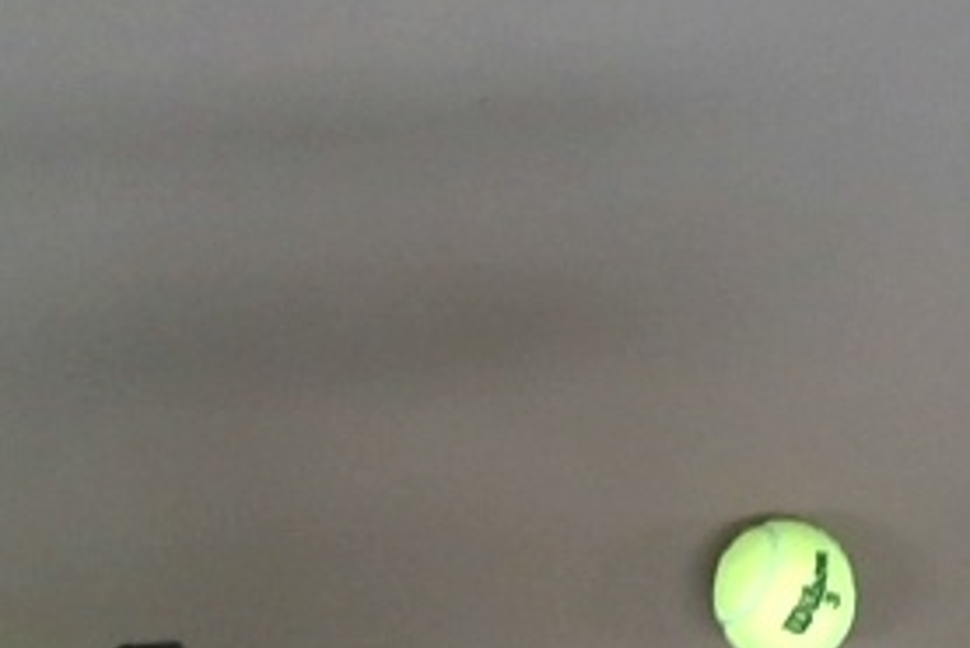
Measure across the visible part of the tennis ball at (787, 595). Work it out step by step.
Real size ≈ 7.0 cm
Edges: (712, 595), (859, 595)
Size in the image = 859 - 712 = 147 px
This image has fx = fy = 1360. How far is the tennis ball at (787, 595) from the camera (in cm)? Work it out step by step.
Depth = focal length * real size / size in the image = 1360 * 7.0 / 147 = 64.8 cm
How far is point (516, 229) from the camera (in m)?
0.651
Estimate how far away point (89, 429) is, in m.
0.676
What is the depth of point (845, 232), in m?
0.648
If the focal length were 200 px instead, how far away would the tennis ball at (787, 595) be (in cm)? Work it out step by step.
Depth = focal length * real size / size in the image = 200 * 7.0 / 147 = 9.5 cm
